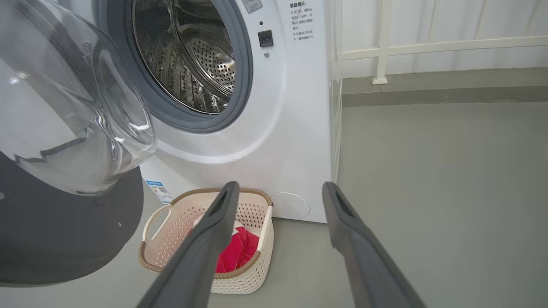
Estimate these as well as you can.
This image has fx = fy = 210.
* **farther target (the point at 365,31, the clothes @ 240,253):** the point at 365,31
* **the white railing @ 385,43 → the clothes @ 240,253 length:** 120.3 centimeters
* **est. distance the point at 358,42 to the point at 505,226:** 110.0 centimeters
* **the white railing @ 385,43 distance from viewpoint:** 105.3 centimeters
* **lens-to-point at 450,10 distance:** 96.6 centimeters
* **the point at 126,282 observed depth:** 58.6 centimeters
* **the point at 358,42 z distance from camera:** 117.3 centimeters
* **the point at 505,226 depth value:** 50.4 centimeters
